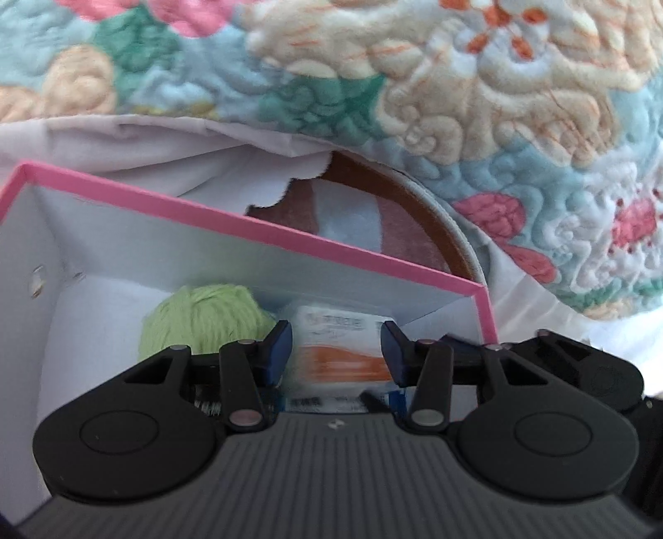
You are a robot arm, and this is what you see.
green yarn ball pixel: (198, 317)
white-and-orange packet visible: True.
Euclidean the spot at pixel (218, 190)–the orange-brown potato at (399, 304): Orange-brown potato not visible.
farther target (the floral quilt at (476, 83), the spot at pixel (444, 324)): The spot at pixel (444, 324).
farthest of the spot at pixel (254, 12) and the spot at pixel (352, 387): The spot at pixel (352, 387).
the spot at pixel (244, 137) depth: 15.5 centimetres.
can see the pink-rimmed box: True.
